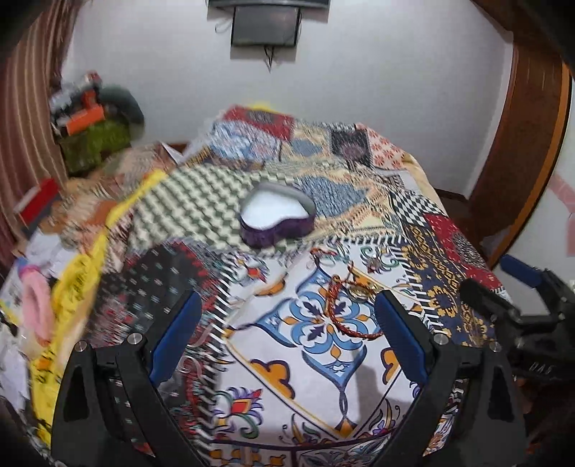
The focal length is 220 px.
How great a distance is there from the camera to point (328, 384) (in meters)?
0.12

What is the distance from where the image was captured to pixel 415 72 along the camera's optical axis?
105.1cm

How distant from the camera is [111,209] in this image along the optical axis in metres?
0.55

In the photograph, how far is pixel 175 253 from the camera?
0.734ft

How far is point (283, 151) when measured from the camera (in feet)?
2.05

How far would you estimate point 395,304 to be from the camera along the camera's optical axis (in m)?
0.09

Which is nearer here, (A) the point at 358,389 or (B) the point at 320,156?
(A) the point at 358,389

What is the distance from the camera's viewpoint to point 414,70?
3.407 ft

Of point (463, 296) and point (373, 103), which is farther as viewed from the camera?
point (373, 103)

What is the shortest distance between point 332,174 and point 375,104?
123.8 cm

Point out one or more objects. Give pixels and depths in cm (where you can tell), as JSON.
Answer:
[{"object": "screen", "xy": [265, 30]}, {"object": "bracelet", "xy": [346, 312]}, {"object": "quilt", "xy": [308, 370], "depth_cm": 13.0}, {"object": "box", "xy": [277, 219], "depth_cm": 27.9}]

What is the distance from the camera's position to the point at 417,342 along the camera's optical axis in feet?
0.21

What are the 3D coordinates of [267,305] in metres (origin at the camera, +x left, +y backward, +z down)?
(0.018, -0.183, 0.063)

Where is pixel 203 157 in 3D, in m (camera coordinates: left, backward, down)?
(0.179, -0.428, -0.157)

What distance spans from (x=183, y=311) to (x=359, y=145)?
784 millimetres

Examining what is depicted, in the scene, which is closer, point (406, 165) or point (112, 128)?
point (406, 165)

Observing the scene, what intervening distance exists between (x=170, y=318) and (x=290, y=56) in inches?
58.65

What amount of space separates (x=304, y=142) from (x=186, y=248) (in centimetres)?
59.3
